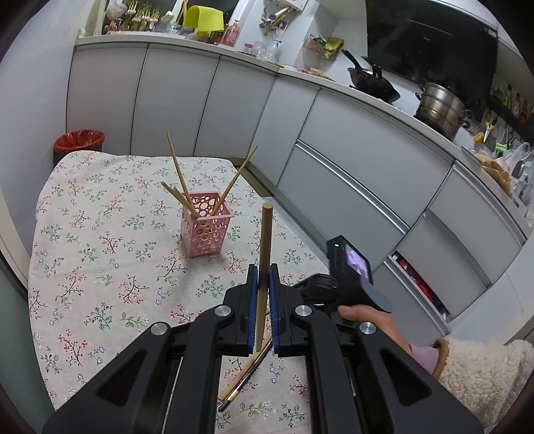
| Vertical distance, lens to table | 308 millimetres |
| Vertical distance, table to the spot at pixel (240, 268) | 0 millimetres |
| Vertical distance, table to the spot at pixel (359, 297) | 173 millimetres |
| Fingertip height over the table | 205 millimetres |
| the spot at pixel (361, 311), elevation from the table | 160 millimetres |
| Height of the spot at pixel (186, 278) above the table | 0 millimetres |
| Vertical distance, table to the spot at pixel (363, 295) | 177 millimetres |
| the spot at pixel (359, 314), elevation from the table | 158 millimetres |
